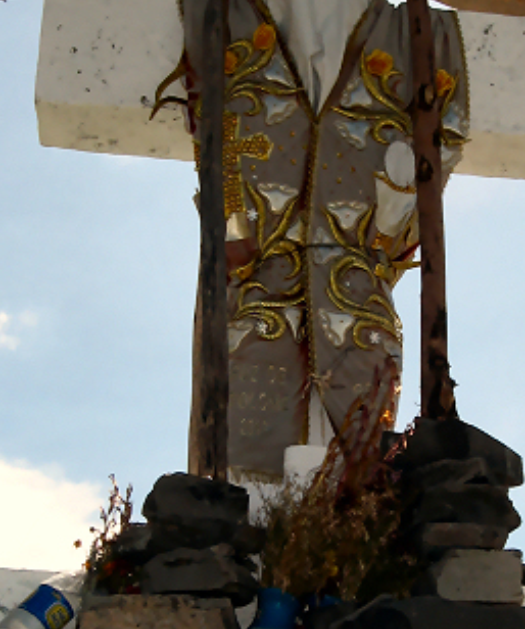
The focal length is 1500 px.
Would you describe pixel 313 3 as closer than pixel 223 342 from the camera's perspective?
No

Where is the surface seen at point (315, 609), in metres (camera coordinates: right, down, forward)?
(0.14, 0.77, 3.94)

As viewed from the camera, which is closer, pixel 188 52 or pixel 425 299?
pixel 425 299

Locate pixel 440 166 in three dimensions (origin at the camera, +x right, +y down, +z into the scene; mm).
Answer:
(656, -547, 5514)

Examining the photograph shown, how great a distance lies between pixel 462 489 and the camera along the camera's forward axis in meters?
3.99

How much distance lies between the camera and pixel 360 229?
5.62m

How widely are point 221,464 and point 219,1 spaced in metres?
1.97

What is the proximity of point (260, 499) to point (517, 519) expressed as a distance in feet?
3.80

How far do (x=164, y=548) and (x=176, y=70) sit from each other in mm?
2671

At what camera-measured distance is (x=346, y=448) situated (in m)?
4.32

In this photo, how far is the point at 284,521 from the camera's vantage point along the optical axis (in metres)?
4.14

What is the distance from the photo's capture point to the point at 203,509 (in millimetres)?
3900

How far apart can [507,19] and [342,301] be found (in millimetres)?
1576

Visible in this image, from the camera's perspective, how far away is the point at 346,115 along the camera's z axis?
5.83 metres

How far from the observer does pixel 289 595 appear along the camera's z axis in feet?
12.9

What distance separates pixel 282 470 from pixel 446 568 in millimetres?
1451

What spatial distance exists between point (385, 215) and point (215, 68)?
89cm

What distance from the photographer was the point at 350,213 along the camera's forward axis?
564 cm

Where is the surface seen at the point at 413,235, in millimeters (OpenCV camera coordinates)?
(593, -308, 5861)

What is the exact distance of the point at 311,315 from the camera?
543 cm
